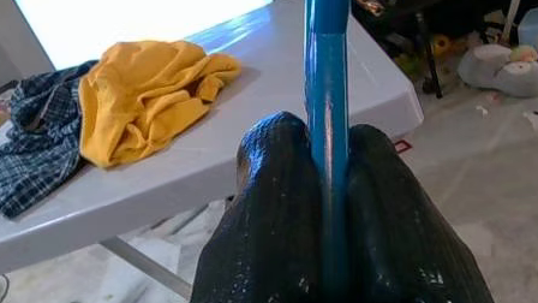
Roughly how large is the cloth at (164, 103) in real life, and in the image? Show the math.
Physical span ≈ 16.5 cm
Endpoints: (81, 105), (212, 102)
Span in pixels = √((212 − 81)² + (105 − 102)²) = 131 px
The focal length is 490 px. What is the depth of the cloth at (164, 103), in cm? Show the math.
Distance = focal length × physical span / span in pixels = 490 × 16.5 / 131 = 61.7 cm
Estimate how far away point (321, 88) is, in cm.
8.8
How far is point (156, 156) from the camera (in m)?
0.56
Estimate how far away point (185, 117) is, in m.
0.60
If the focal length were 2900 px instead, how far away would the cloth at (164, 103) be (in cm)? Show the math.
Distance = focal length × physical span / span in pixels = 2900 × 16.5 / 131 = 365.3 cm
